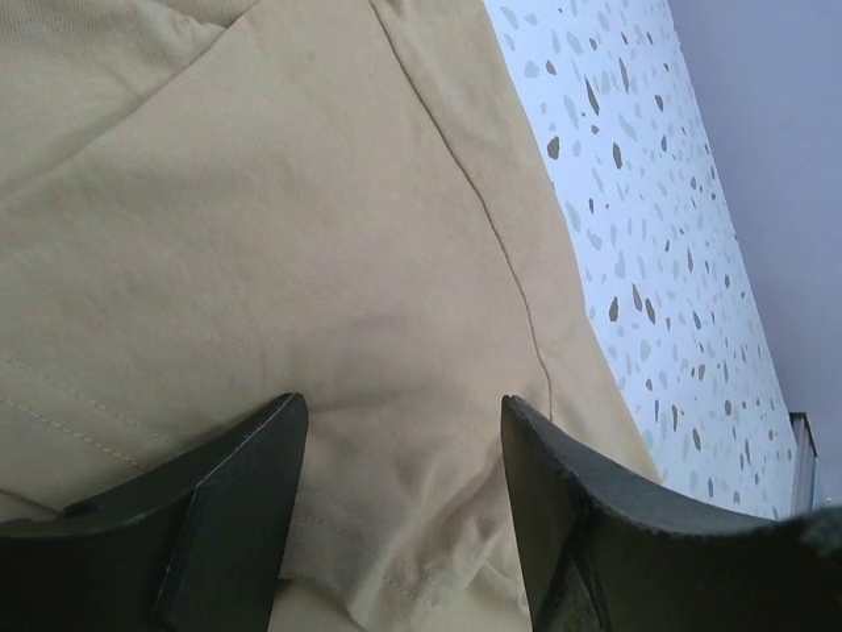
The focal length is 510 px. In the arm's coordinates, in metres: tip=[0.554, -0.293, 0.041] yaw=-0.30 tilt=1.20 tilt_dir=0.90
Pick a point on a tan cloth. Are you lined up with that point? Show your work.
Tan cloth: at (296, 196)
Going straight down, the gripper lands at: (356, 407)
Gap right in the image ≈ -0.026 m
Gap up in the image ≈ 0.063 m
Image right, in the arm's axes = (cos(yaw), sin(yaw)) = (cos(-0.30), sin(-0.30)) = (0.955, -0.296)
Image up, in the arm's axes = (-sin(yaw), cos(yaw)) = (0.296, 0.955)
Move = gap right × image right + gap up × image up = -0.026 × (0.955, -0.296) + 0.063 × (0.296, 0.955) = (-0.006, 0.068) m
New position = tip + move = (0.554, -0.293) + (-0.006, 0.068) = (0.548, -0.225) m
Distance to move = √((-0.006)² + 0.068²) = 0.068 m
Lined up (within 0.02 m)? 0.068 ≥ 0.02, so no
